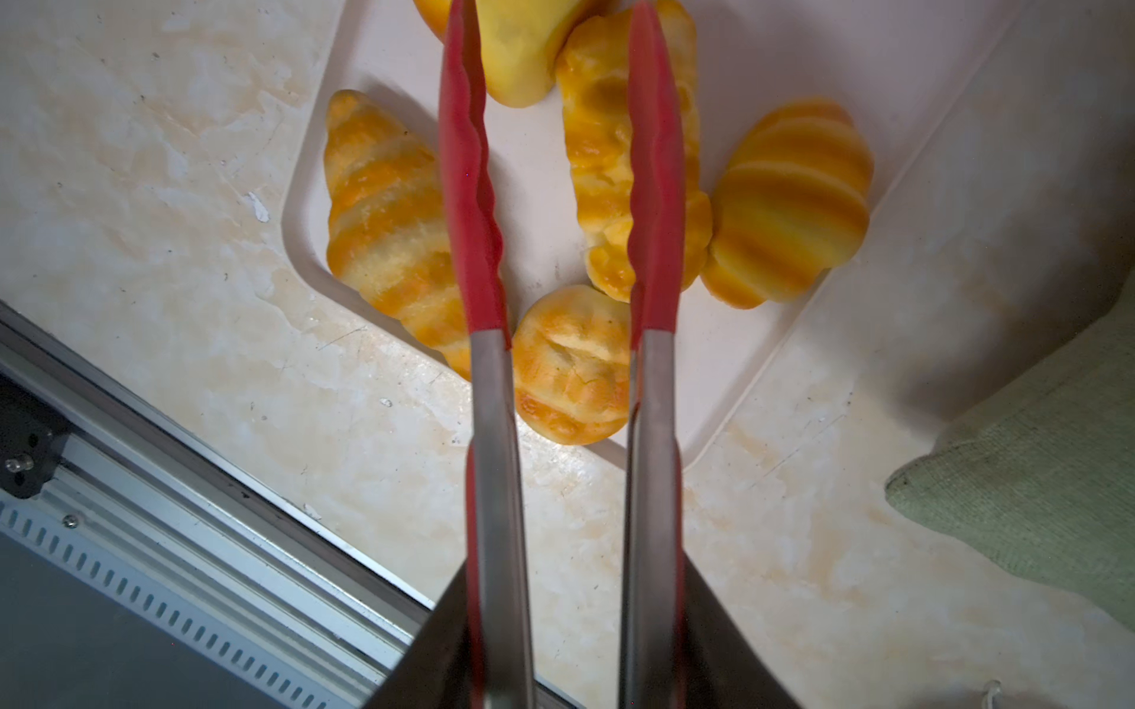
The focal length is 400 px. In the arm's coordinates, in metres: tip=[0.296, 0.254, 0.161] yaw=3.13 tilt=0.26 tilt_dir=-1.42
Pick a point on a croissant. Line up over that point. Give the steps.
Croissant: at (388, 249)
Where the gripper would land: (583, 412)
Gap right in the picture ≈ -0.089 m
Gap up in the picture ≈ 0.073 m
Picture right, in the arm's axes = (cos(yaw), sin(yaw)) = (cos(3.13), sin(3.13)) = (-1.000, 0.012)
Picture up, in the arm's axes = (-sin(yaw), cos(yaw)) = (-0.012, -1.000)
Move = gap right * picture right + gap up * picture up = -0.089 * (-1.000, 0.012) + 0.073 * (-0.012, -1.000) = (0.088, -0.074) m
New position = tip + move = (0.296, 0.254) + (0.088, -0.074) = (0.384, 0.180) m
Length of the move = sqrt(0.088^2 + (-0.074)^2) = 0.115 m
Lined up before the move (within 0.02 m)? 0.115 >= 0.02, so no
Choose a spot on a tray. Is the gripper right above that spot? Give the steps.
Tray: at (888, 55)
Where the gripper would land: (583, 412)
Gap right in the picture ≈ 0.147 m
Gap up in the picture ≈ 0.161 m
Picture right, in the arm's axes = (cos(yaw), sin(yaw)) = (cos(3.13), sin(3.13)) = (-1.000, 0.012)
Picture up, in the arm's axes = (-sin(yaw), cos(yaw)) = (-0.012, -1.000)
Move = gap right * picture right + gap up * picture up = 0.147 * (-1.000, 0.012) + 0.161 * (-0.012, -1.000) = (-0.149, -0.159) m
New position = tip + move = (0.296, 0.254) + (-0.149, -0.159) = (0.147, 0.095) m
Length of the move = sqrt((-0.149)^2 + (-0.159)^2) = 0.218 m
Lined up (within 0.02 m)? 0.218 >= 0.02, so no
